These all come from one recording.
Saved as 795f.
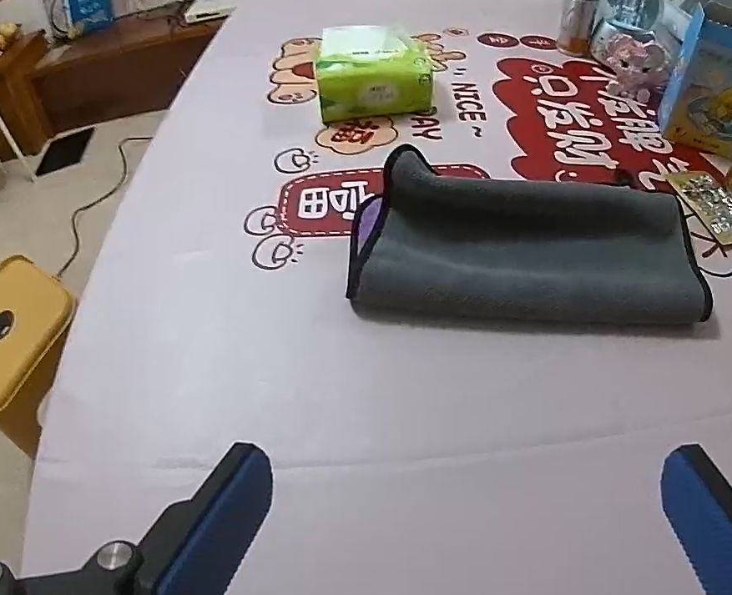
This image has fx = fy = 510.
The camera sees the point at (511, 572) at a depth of 28 cm.
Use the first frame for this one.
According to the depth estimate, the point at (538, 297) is 37 cm from the camera.
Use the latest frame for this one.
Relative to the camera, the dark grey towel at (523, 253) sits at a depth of 42 cm.
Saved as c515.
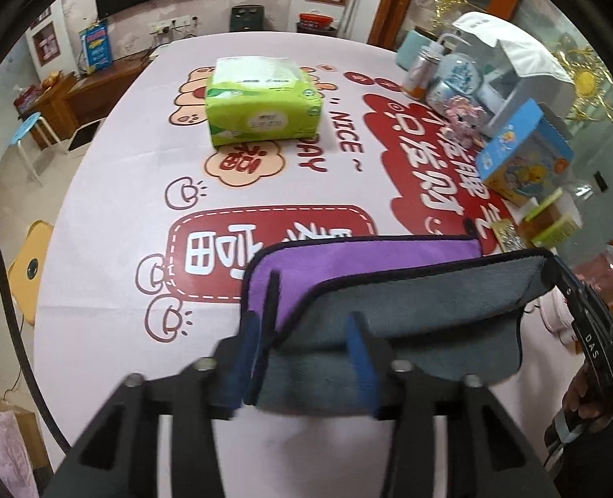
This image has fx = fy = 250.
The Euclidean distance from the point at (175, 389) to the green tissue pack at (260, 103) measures 26 cm.
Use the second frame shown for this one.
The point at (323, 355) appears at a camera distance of 17 cm.
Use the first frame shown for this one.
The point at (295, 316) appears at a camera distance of 41 cm.
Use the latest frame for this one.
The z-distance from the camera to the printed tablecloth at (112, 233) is 21 cm.
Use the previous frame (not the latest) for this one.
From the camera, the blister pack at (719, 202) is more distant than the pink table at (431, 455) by 13 cm.
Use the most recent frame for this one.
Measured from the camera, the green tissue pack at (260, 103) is 23 cm away.
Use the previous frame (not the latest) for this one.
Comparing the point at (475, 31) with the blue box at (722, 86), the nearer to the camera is the blue box at (722, 86).
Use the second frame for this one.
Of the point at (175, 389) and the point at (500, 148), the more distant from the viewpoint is the point at (500, 148).
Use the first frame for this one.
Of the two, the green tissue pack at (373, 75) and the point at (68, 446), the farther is the green tissue pack at (373, 75).
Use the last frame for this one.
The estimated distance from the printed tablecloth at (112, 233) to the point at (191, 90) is 28 cm.
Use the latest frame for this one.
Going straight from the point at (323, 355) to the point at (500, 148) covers 40 cm.
